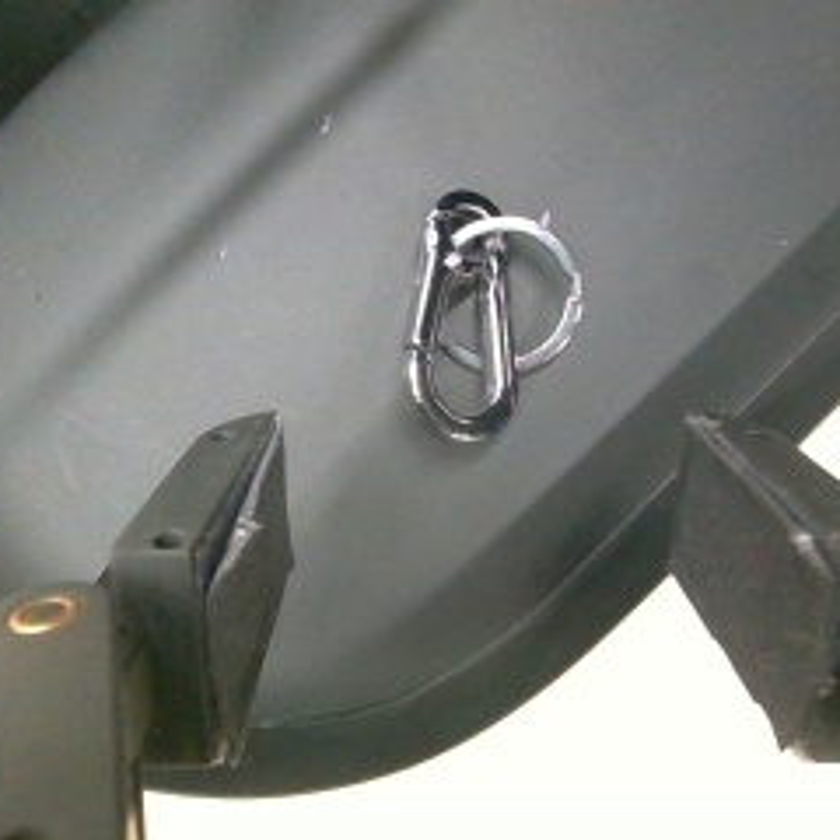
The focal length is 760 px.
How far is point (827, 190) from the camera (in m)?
0.158
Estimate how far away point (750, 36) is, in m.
0.158
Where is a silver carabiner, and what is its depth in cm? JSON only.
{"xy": [449, 271], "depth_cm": 15.1}
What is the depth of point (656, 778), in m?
0.154
